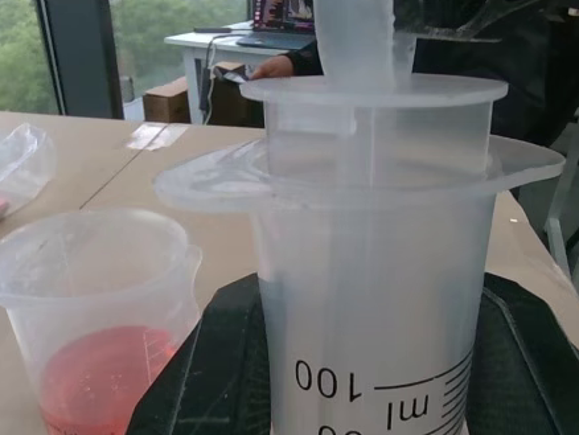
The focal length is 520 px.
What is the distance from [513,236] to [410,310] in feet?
1.188

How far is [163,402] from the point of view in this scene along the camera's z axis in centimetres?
6.5

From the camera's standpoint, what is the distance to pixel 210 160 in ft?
0.293

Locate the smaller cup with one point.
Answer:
[94, 321]

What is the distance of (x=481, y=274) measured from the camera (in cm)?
7.7

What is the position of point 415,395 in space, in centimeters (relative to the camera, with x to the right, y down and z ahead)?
(1.9, 2.6, 7.5)

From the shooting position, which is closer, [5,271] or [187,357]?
[187,357]

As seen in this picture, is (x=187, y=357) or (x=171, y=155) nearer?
(x=187, y=357)

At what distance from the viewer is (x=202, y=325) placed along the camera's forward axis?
0.079 m

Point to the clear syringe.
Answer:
[373, 336]

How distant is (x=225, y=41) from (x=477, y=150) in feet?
4.014

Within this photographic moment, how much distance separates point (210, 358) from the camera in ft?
0.234

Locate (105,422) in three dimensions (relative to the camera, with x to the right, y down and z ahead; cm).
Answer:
(-7.8, 8.7, 21.7)

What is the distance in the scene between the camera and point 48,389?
0.211m

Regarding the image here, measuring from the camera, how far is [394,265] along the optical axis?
70mm

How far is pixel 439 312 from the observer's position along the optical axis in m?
0.073

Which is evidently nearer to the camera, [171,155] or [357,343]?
[357,343]

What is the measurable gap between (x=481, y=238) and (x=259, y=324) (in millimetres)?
36
